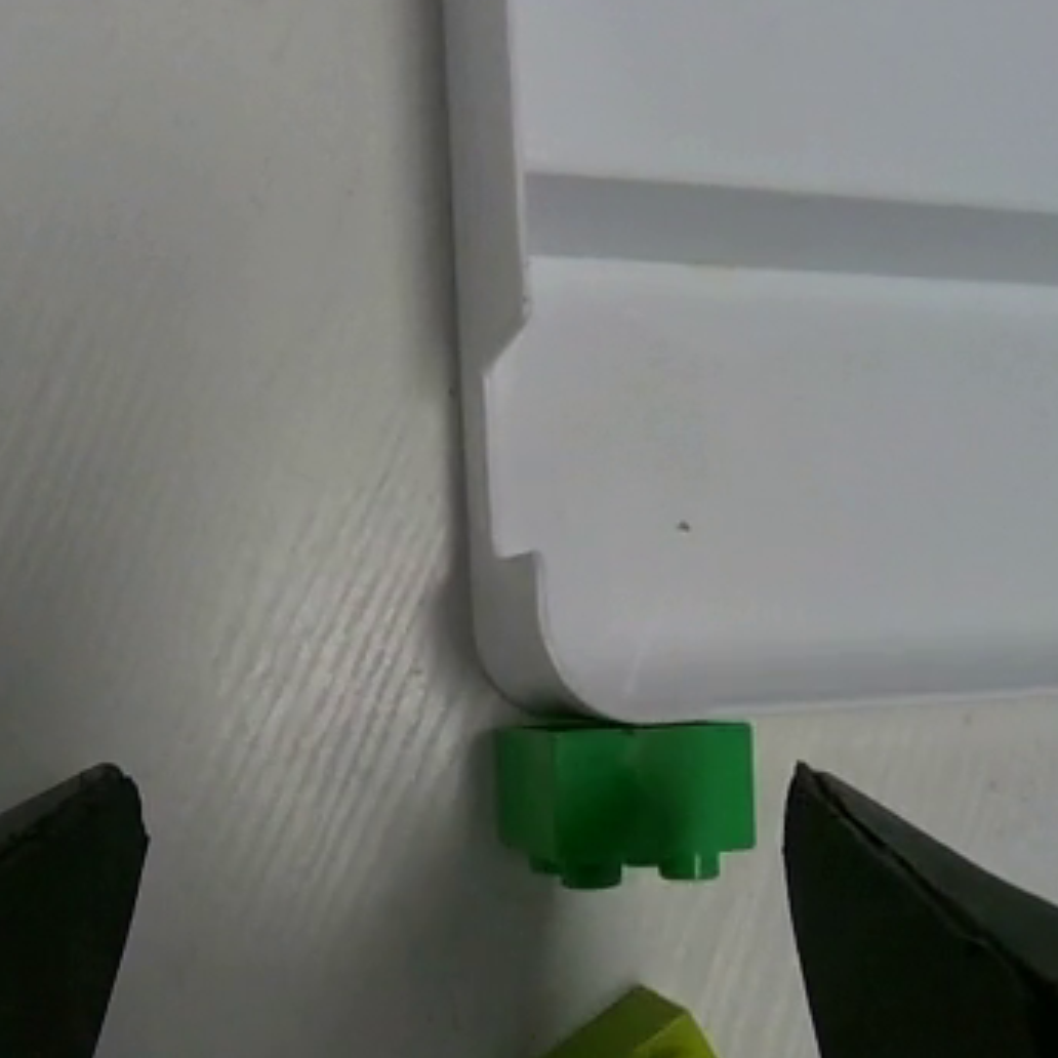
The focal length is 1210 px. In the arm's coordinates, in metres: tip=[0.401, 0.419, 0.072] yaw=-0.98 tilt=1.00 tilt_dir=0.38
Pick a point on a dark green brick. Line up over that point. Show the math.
Dark green brick: at (619, 795)
Spot straight below the gripper: (376, 786)
Offset right in the image ~ 0.029 m
Offset up in the image ~ 0.000 m
Image right, in the arm's axes = (cos(yaw), sin(yaw)) = (cos(-0.98), sin(-0.98)) = (0.557, -0.830)
Image up, in the arm's axes = (-sin(yaw), cos(yaw)) = (0.830, 0.557)
Move = offset right * image right + offset up * image up = 0.029 * (0.557, -0.830) + 0.000 * (0.830, 0.557) = (0.016, -0.024) m
Goal = tip + move = (0.401, 0.419) + (0.016, -0.024) = (0.417, 0.395) m
Length of the move = sqrt(0.016**2 + (-0.024)**2) = 0.029 m
Already lined up (within 0.02 m)? 0.029 >= 0.02, so no
